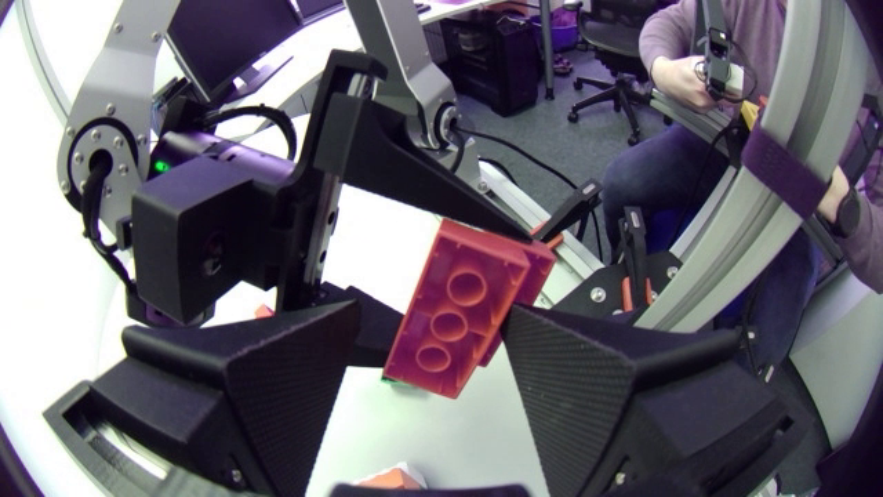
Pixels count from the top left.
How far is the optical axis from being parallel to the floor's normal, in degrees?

36

